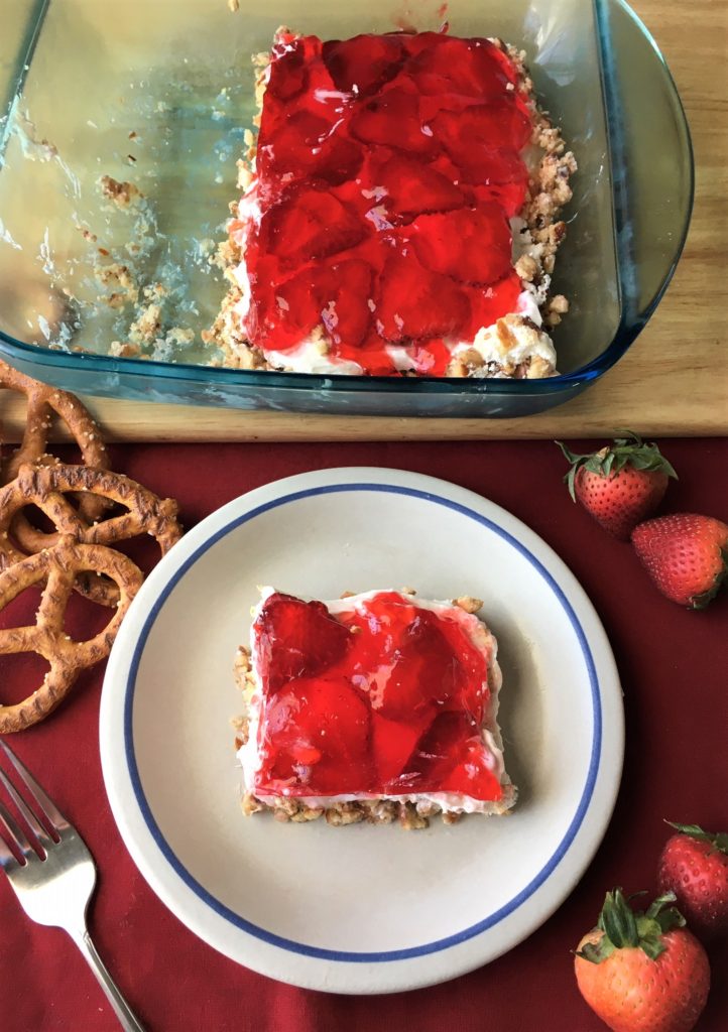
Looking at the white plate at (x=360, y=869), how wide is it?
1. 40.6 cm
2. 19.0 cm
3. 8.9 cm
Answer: 2
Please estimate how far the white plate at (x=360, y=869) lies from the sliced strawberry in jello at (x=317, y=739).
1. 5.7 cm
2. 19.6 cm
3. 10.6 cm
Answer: 1
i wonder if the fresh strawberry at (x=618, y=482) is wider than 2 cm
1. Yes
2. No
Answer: 1
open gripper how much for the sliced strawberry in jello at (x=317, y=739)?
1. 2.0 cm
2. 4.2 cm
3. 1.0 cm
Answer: 2
